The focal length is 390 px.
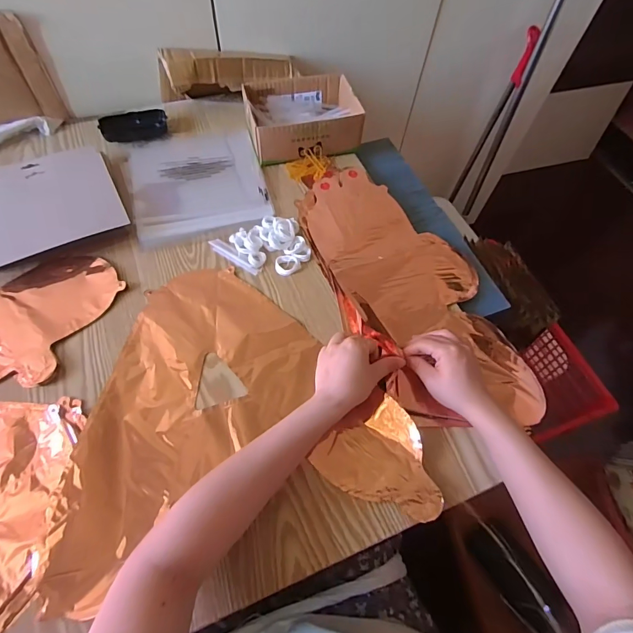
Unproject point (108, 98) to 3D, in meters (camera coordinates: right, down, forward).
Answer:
(-0.446, -0.468, 0.841)

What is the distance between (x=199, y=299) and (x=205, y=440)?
0.193 meters

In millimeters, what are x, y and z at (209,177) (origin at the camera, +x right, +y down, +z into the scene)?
(-176, -230, 647)

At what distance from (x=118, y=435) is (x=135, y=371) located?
0.079m

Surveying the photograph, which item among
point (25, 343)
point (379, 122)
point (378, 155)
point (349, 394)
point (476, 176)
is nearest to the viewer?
point (349, 394)

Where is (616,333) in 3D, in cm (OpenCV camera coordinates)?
(129.5, 7.4, 171.9)

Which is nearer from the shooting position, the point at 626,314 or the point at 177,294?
the point at 177,294

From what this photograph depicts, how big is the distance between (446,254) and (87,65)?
0.789 metres

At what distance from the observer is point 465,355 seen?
17.64 inches

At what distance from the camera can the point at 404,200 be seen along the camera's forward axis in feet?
2.194

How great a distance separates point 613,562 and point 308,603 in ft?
1.172

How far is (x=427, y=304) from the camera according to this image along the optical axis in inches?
21.24

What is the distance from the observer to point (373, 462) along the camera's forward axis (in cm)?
44.0

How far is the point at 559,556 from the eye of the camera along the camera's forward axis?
1.239ft

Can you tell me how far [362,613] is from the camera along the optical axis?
1.673 feet

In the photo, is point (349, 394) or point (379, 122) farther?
point (379, 122)

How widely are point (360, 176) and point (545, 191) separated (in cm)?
181.5

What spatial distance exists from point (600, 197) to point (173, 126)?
2078 millimetres

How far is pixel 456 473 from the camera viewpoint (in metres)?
0.449

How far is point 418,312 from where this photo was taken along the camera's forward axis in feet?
1.761

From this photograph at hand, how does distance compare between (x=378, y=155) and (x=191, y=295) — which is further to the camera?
(x=378, y=155)

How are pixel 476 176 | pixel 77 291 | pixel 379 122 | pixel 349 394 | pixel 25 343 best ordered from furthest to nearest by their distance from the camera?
pixel 476 176 → pixel 379 122 → pixel 77 291 → pixel 25 343 → pixel 349 394

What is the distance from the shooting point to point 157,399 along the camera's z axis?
47.0 cm
